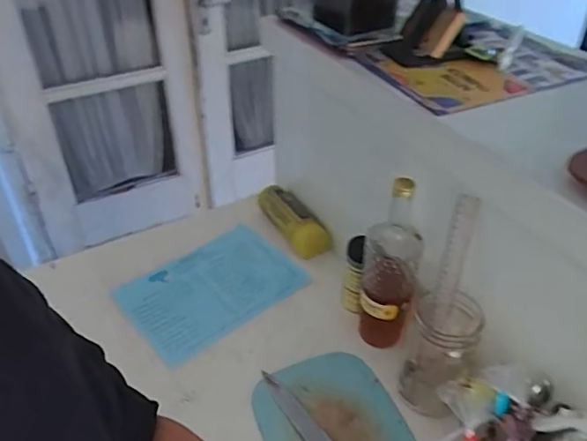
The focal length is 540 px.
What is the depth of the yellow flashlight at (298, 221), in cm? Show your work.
Edge pixels: (268, 186), (320, 254)
Physical size ~ 16.6 cm
Apparent size = sqrt((320 - 268)**2 + (254 - 186)**2) = 86 px
Depth = focal length * physical size / apparent size = 540 * 16.6 / 86 = 104.2 cm
